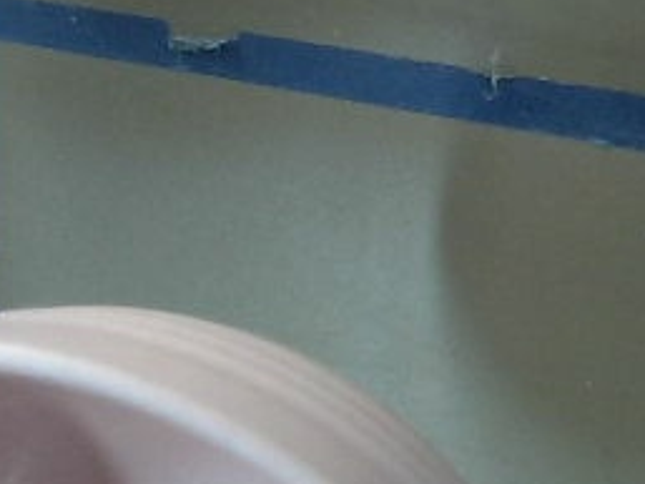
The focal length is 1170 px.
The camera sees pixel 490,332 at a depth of 224 mm.
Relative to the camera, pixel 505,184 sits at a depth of 215 mm.
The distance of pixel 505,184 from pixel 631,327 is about 35 mm.
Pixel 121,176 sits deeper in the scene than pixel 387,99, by 34 mm.
